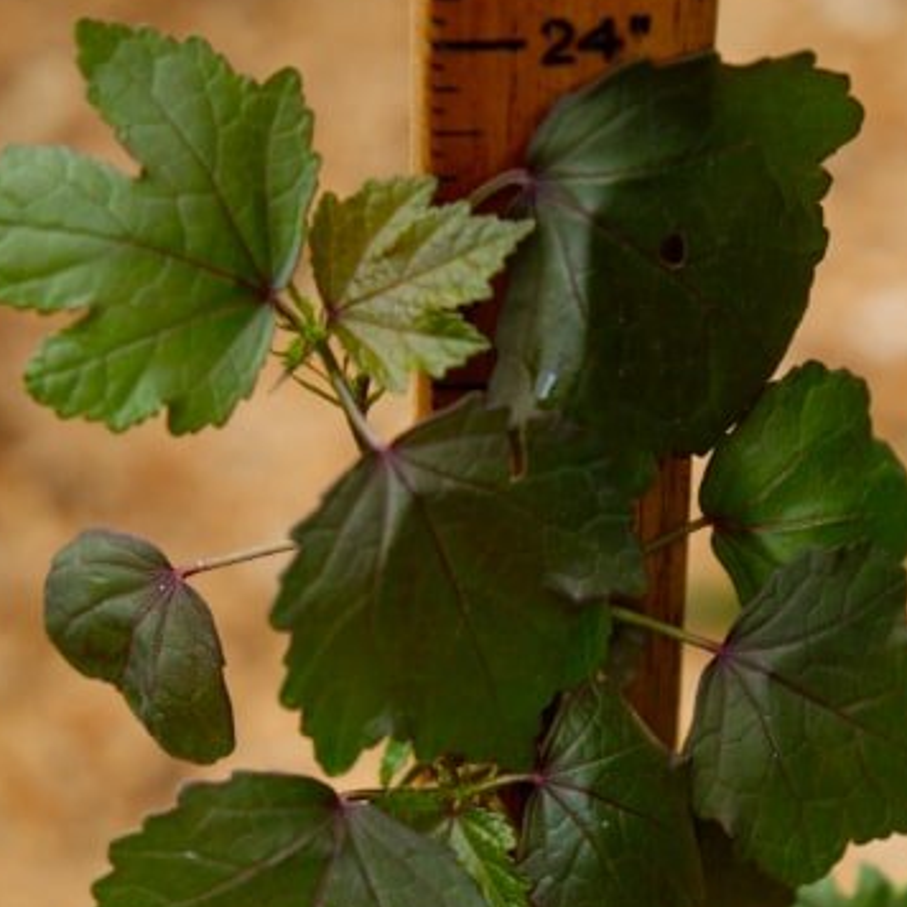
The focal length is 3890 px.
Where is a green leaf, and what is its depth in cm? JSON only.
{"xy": [149, 233], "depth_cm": 53.7}
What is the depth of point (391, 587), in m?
0.530
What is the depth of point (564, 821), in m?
0.571
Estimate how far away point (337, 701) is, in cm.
53.1
